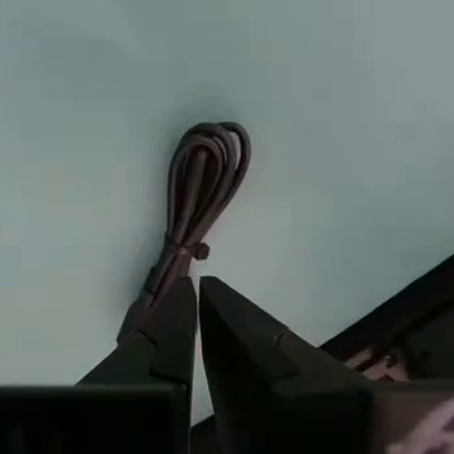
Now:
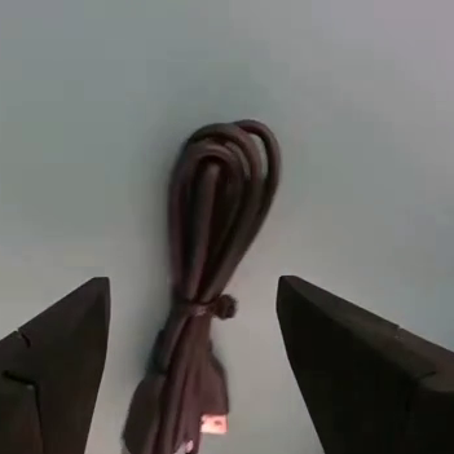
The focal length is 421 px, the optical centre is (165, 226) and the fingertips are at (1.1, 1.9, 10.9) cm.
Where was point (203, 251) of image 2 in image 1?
[190, 210]
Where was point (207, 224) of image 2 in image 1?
[195, 191]
